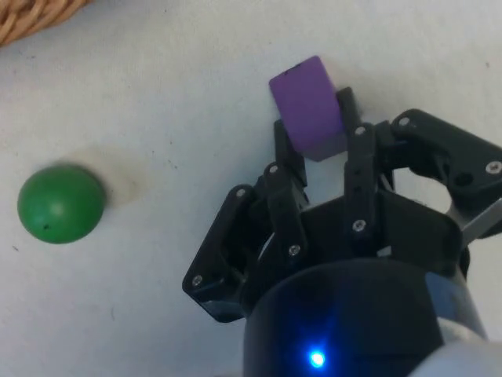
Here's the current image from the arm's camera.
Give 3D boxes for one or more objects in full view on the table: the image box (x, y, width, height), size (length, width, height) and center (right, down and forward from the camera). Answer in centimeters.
1. green ball: [17, 166, 89, 77], [4.1, 3.0, 4.2], [-10.1, 0.4, 26.3] cm

